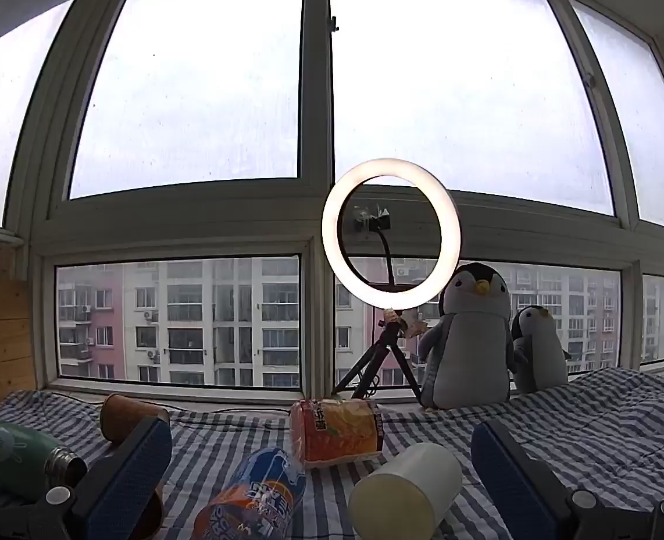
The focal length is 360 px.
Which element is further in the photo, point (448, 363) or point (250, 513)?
point (448, 363)

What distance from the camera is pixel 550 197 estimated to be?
816 millimetres

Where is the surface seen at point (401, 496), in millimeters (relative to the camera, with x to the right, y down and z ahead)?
(52, 160, 217)

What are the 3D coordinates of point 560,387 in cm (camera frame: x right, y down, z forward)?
(45.0, 21.3, 56.8)

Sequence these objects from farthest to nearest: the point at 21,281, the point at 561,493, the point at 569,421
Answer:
the point at 21,281 → the point at 569,421 → the point at 561,493

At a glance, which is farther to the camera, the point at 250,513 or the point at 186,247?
the point at 186,247

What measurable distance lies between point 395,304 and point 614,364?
2.580 ft

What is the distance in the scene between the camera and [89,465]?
311mm

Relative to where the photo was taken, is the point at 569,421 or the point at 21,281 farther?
the point at 21,281

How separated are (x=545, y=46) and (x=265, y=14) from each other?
2.928 ft

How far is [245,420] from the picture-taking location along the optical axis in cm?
53.0

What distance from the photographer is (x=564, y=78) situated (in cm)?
86.8

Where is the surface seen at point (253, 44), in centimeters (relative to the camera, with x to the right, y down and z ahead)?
(-18.9, -58.2, 77.0)

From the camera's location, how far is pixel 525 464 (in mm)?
72

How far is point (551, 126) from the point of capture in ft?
2.75

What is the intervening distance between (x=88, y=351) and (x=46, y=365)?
12.8cm

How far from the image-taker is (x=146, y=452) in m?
0.08

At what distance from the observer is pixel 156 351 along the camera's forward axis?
72.7 cm

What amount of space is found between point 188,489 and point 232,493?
14.0cm

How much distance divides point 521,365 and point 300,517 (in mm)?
569

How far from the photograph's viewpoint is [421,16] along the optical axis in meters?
0.84

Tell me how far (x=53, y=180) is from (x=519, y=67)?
4.325 ft

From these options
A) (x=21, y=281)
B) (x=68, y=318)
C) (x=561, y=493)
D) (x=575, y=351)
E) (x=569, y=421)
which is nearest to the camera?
(x=561, y=493)
